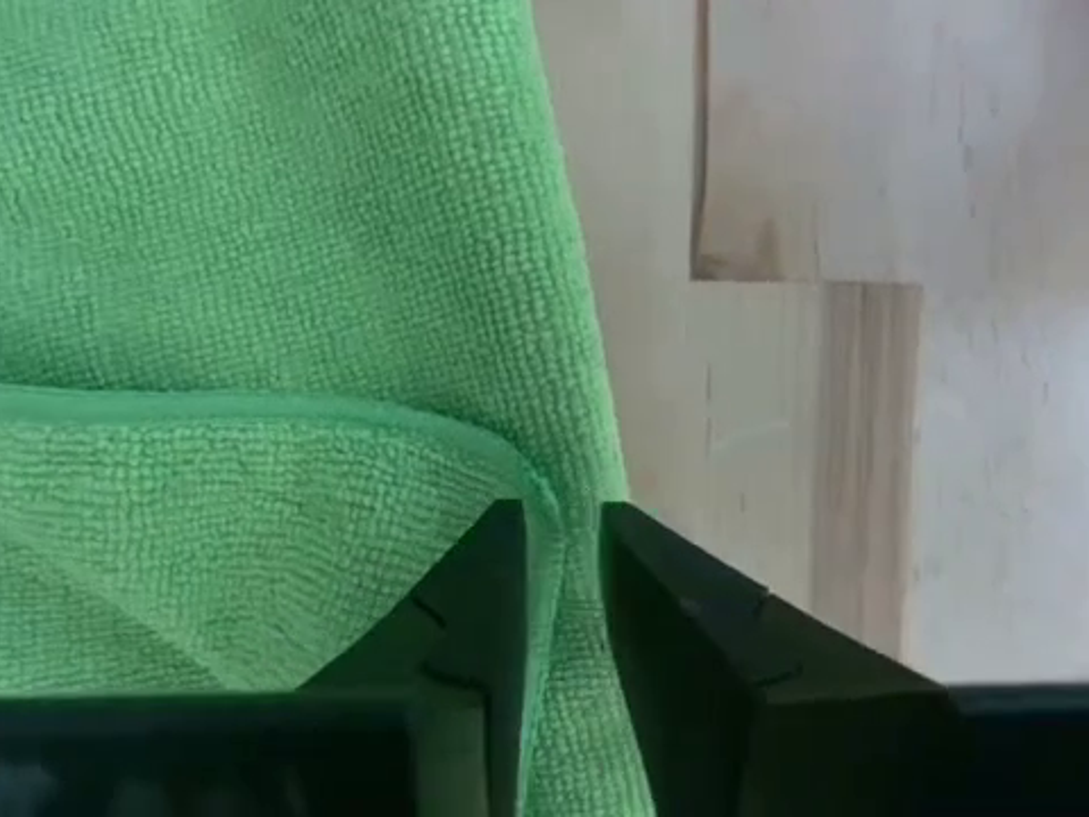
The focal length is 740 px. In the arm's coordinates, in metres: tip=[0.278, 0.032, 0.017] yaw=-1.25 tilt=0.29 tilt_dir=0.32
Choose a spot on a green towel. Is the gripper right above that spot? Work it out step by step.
Green towel: at (191, 330)
Spot straight below the gripper: (575, 522)
Gap right in the image ≈ -0.064 m
Gap up in the image ≈ 0.031 m
Image right, in the arm's axes = (cos(yaw), sin(yaw)) = (cos(-1.25), sin(-1.25)) = (0.315, -0.949)
Image up, in the arm's axes = (-sin(yaw), cos(yaw)) = (0.949, 0.315)
Move = gap right * image right + gap up * image up = -0.064 * (0.315, -0.949) + 0.031 * (0.949, 0.315) = (0.009, 0.071) m
Goal = tip + move = (0.278, 0.032) + (0.009, 0.071) = (0.287, 0.103) m
Length of the move = sqrt(0.009^2 + 0.071^2) = 0.072 m
Lined up (within 0.02 m)? 0.072 >= 0.02, so no
